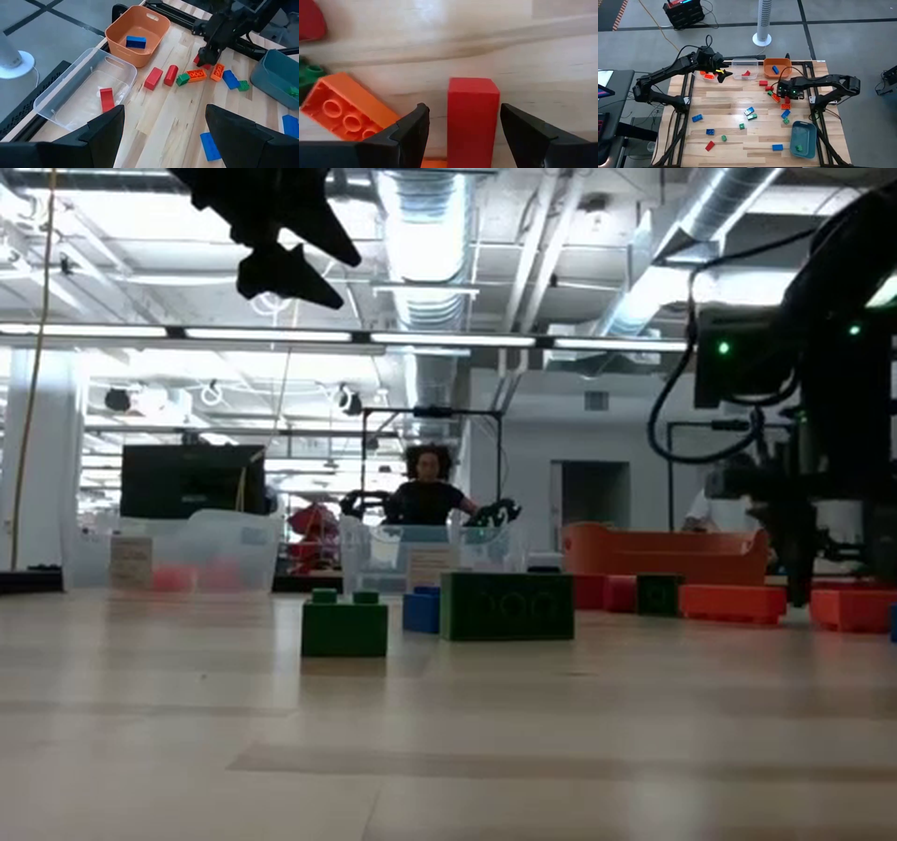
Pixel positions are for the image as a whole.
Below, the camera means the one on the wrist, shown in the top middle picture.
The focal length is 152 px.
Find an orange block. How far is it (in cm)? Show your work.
Location: (346, 109)
Endpoints: (332, 132), (366, 90)
Size in the image = √((366 - 332)² + (132 - 90)²) = 54 px
True size ≈ 3.6 cm
Depth = focal length · true size / size in the image = 152 · 3.6 / 54 = 10.1 cm
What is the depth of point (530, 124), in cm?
7.2
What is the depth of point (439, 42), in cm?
10.6
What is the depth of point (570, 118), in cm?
11.7
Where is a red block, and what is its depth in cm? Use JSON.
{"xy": [472, 117], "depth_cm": 8.8}
